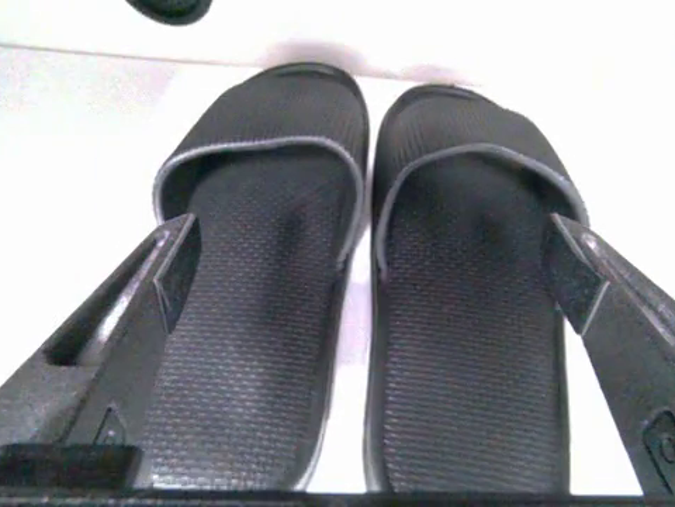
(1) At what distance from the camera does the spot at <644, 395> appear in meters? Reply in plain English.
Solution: It's about 0.083 m away.
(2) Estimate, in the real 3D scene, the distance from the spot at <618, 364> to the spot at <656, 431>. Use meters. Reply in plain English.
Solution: Somewhere around 0.013 m.
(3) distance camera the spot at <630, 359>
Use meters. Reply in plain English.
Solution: It's 0.086 m away.
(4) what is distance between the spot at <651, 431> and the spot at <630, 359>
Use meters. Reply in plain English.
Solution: Roughly 0.013 m in a straight line.
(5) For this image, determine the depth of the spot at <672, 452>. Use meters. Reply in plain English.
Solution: It's roughly 0.076 m from the lens.
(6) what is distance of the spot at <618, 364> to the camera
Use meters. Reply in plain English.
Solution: Estimated at 0.089 m.
